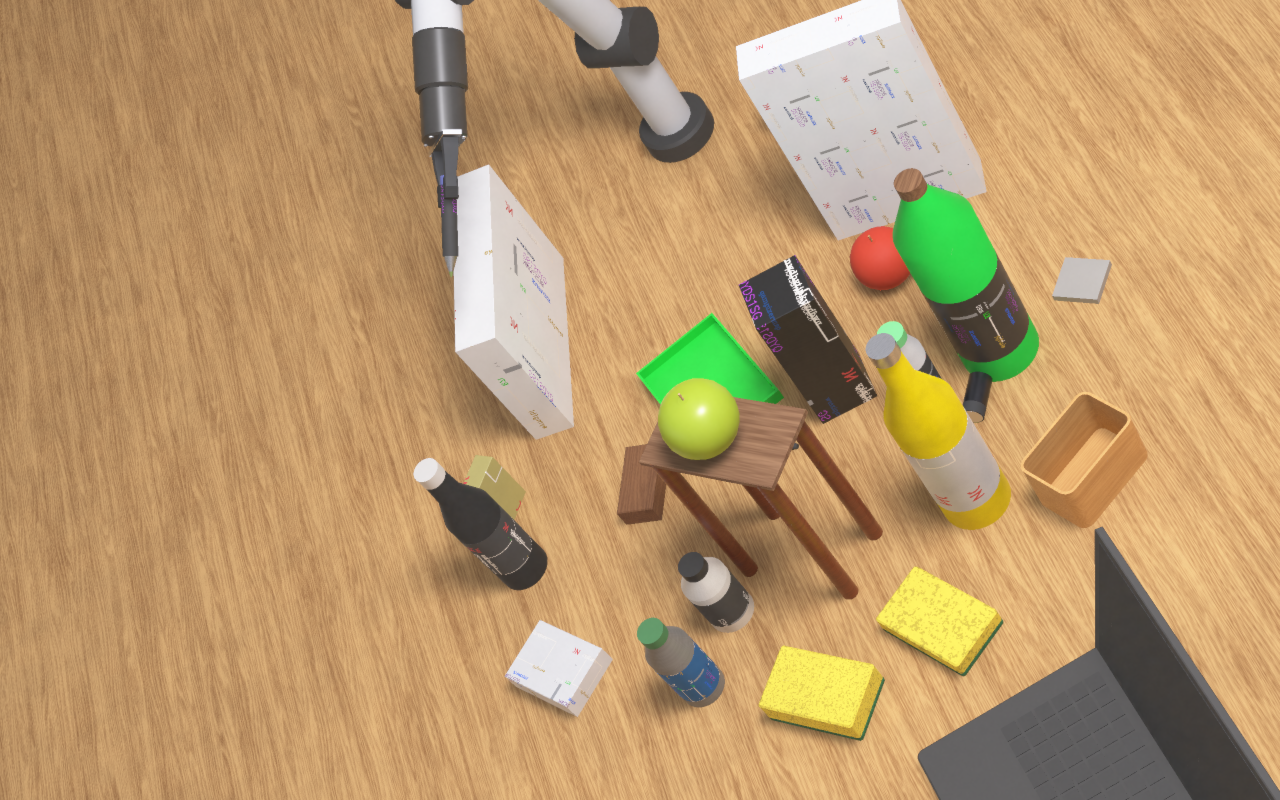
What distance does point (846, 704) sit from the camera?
2079 mm

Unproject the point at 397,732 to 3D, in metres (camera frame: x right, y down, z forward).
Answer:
(-0.279, 0.382, 2.358)

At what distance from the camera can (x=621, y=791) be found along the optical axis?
218.4 cm

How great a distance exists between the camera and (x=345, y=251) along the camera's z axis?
9.333 ft

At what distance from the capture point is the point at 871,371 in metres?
2.336

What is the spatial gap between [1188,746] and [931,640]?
31.9 centimetres

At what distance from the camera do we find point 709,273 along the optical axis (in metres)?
2.525

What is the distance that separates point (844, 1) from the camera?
267.6 centimetres

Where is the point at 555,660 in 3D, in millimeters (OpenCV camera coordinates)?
(-94, 289, 2277)

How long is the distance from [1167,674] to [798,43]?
80.4 centimetres

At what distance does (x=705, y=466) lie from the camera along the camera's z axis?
2.043m

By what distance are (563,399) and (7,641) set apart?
0.848 metres

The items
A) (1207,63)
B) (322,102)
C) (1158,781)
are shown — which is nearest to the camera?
(1158,781)

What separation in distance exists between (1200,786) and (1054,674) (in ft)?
0.690

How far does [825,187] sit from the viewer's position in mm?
2383

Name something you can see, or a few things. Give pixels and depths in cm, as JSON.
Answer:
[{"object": "sponge", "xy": [940, 620], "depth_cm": 209.5}]

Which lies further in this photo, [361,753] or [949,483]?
[361,753]

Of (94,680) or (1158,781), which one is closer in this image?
(1158,781)
